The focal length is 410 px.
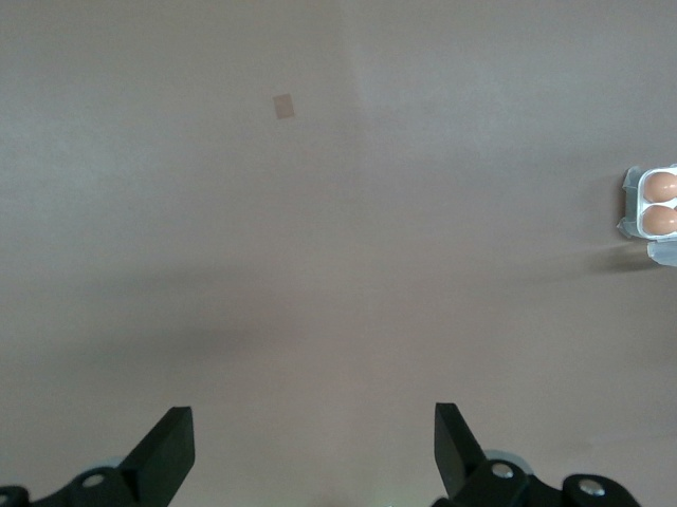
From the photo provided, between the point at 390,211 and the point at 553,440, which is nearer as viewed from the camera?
the point at 390,211

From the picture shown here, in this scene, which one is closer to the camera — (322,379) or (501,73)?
(501,73)

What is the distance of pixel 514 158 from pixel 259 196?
0.362 meters

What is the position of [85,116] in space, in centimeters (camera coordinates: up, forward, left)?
(18.8, 53.8, 34.0)

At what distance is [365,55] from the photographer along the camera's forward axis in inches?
21.34

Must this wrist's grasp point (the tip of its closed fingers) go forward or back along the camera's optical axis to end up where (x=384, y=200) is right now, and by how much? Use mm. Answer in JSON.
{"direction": "forward", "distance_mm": 413}

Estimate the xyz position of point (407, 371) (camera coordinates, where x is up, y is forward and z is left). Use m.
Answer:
(-0.173, 0.624, -0.100)

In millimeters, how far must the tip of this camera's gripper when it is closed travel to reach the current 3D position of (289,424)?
509

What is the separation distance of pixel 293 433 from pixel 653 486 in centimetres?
60.7

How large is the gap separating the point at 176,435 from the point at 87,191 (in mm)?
534

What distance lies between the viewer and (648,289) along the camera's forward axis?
621mm

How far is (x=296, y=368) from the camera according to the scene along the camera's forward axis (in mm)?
614

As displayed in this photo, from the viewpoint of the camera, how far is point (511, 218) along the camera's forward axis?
0.591 metres

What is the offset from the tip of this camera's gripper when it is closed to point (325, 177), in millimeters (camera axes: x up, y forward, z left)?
(173, 404, 13)

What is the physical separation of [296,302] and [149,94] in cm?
34.4

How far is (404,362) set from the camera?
62.2 cm

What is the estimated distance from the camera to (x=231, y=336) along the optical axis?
60.1 centimetres

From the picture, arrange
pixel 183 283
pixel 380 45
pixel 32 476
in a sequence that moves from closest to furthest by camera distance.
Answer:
pixel 380 45 < pixel 183 283 < pixel 32 476

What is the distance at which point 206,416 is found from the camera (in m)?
0.621

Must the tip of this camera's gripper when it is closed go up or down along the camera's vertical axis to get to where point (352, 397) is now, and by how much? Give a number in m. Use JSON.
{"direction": "down", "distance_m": 0.152}

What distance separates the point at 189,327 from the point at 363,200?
0.312 metres

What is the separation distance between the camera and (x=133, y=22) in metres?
0.521

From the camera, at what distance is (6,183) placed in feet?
1.798

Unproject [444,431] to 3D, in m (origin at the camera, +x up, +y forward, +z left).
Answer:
(-0.061, 0.142, -0.036)

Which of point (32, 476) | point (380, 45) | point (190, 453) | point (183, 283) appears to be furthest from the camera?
point (32, 476)

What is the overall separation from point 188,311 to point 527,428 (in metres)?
0.557

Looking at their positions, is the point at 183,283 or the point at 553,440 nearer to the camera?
the point at 183,283
